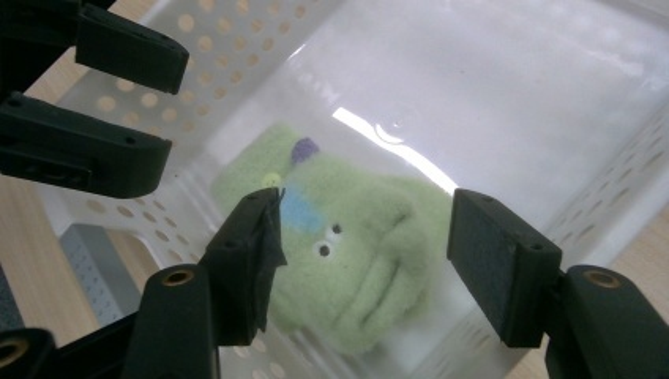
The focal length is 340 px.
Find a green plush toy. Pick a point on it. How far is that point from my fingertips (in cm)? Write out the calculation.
Where the fingertips would meet: at (360, 209), depth ≈ 11.2 cm
Green plush toy: at (365, 218), depth ≈ 13.9 cm
Forward = object depth - fingertip depth = 13.9 - 11.2 = 2.7 cm
Right of the fingertips ≈ 0.4 cm
Down from the fingertips ≈ 0.5 cm
Total distance = sqrt(forward^2 + right^2 + down^2) = sqrt(2.7^2 + 0.4^2 + 0.5^2) = 2.8 cm
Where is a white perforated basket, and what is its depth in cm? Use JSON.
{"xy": [502, 95], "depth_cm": 19.0}
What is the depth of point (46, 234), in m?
0.259
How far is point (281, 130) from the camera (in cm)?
18.0
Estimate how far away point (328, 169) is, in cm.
15.1
